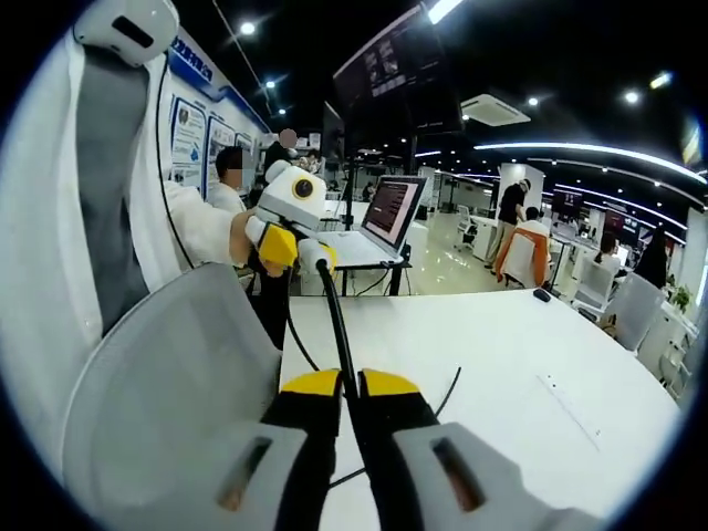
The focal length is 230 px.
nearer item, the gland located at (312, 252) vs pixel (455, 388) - the gland located at (312, 252)
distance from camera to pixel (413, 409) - 70 mm
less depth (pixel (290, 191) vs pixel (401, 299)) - pixel (290, 191)
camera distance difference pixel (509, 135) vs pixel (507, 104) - 1344 mm
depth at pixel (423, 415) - 66 mm
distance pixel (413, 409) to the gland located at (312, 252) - 121 mm
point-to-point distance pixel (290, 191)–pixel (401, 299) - 570 mm
